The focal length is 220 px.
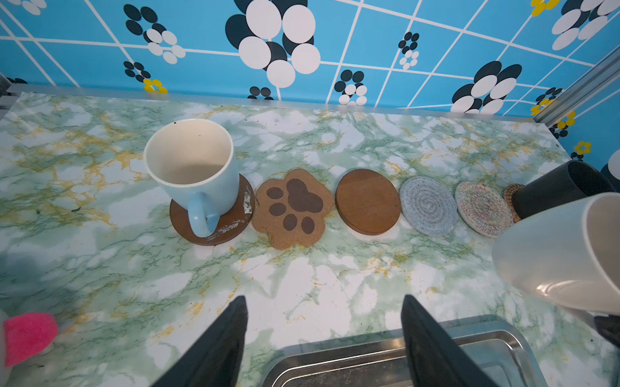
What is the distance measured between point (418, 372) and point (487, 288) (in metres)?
0.348

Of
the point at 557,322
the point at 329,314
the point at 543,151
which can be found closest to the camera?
the point at 329,314

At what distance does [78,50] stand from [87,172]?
0.203 meters

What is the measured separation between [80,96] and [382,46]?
0.556m

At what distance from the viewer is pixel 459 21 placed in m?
0.375

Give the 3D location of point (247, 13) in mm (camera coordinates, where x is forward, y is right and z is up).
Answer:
(344, -100, 271)

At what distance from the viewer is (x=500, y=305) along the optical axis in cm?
32.1

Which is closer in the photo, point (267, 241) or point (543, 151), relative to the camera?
point (267, 241)

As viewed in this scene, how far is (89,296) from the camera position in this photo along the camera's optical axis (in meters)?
0.277

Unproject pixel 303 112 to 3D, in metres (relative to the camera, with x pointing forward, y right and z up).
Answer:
(0.451, -0.010, 0.159)

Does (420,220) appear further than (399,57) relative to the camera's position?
No

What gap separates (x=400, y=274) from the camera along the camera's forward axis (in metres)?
0.324

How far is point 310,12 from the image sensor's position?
34.9cm

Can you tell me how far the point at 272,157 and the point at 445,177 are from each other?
0.334 m

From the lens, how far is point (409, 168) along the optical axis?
1.365ft

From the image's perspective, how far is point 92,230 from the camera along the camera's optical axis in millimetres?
309

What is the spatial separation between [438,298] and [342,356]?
0.159m

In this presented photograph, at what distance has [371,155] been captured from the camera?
1.379ft

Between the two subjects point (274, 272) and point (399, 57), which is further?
point (399, 57)

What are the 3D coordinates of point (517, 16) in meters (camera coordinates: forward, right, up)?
(0.373, 0.384, 0.307)

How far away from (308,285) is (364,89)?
15.69 inches

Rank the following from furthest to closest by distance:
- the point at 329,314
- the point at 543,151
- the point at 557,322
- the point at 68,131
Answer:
1. the point at 543,151
2. the point at 68,131
3. the point at 557,322
4. the point at 329,314

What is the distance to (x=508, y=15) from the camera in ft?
1.215
